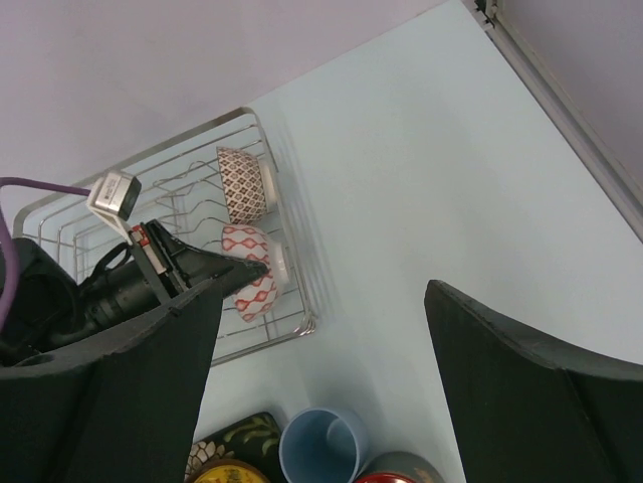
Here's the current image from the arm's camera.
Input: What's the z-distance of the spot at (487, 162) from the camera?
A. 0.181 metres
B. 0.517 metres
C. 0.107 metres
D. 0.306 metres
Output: B.
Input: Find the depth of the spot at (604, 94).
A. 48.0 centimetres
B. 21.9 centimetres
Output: A.
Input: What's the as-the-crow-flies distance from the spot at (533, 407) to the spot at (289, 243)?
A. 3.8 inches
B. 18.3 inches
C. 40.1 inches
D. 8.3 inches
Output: B.
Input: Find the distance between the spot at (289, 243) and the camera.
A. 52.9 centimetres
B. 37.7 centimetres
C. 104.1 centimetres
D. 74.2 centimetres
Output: A.
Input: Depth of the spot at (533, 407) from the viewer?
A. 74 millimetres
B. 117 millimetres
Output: A.
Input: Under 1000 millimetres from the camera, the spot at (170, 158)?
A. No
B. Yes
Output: B.
